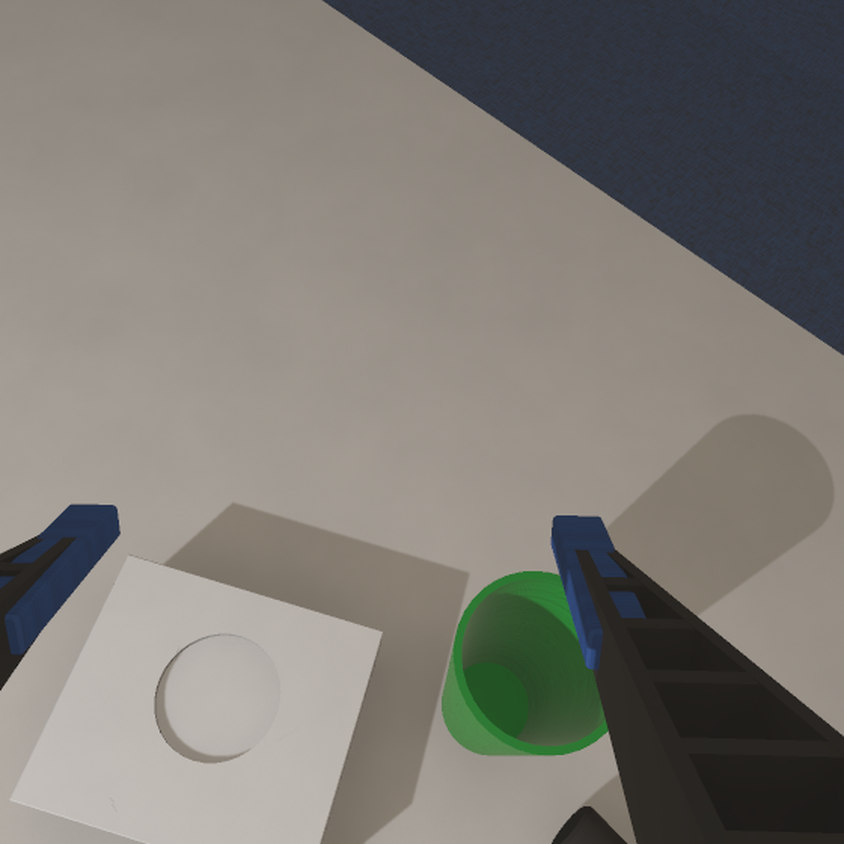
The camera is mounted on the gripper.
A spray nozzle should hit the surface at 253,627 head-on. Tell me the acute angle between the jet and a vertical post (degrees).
approx. 0°
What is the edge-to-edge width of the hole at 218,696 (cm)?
approx. 5.3 centimetres
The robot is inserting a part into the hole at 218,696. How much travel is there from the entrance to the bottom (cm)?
approx. 0.3 centimetres
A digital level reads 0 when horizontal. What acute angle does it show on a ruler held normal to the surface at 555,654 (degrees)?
approx. 5°
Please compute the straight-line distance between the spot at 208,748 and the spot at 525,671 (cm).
approx. 14.8 centimetres
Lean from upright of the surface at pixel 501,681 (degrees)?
approx. 90°
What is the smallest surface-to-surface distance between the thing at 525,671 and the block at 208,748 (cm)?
approx. 3.2 centimetres
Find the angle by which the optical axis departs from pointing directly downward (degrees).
approx. 29°
